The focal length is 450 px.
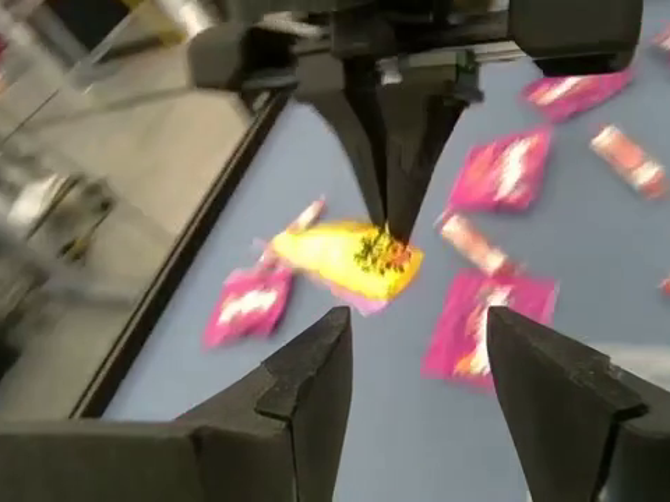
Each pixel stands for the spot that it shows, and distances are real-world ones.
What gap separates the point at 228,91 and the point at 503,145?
0.261m

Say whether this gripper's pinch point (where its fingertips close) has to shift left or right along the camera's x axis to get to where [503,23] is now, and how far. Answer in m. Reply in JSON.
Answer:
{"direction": "right", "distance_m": 0.039}

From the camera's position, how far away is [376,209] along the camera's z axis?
0.654 ft

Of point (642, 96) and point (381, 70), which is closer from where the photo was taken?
point (381, 70)

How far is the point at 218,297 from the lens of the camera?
17.27 inches

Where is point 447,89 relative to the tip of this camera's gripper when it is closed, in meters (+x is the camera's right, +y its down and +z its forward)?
(0.020, -0.078, 0.053)

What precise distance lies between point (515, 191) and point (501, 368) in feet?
0.921

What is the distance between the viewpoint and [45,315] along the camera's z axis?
91.55 inches

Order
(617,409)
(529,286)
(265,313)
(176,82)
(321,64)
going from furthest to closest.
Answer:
(176,82) > (265,313) > (529,286) > (321,64) > (617,409)

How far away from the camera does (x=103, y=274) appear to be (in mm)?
2331

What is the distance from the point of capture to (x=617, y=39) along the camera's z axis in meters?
0.123

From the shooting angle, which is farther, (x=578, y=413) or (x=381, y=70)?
(x=381, y=70)

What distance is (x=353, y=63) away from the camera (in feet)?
0.595

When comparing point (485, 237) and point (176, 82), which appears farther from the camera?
point (176, 82)

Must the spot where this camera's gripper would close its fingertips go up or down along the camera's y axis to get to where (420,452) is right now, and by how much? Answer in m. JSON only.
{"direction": "down", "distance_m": 0.101}

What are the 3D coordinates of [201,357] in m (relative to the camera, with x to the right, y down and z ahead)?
(-0.113, 0.092, 0.400)

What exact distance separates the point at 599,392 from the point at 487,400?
0.222 meters

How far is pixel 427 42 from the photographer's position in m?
0.169

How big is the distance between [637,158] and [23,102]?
17.358 feet

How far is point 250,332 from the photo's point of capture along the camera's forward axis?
1.272ft

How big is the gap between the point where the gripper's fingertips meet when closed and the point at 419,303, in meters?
0.227

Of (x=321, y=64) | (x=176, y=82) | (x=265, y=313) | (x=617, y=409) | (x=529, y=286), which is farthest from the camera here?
(x=176, y=82)

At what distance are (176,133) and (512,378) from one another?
3235 mm

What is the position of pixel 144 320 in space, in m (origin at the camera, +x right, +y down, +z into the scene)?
(-0.182, 0.067, 0.453)

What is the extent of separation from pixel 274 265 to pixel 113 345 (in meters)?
0.169

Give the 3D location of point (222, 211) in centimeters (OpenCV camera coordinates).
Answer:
(-12.7, -4.5, 53.2)

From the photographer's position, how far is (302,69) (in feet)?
0.617
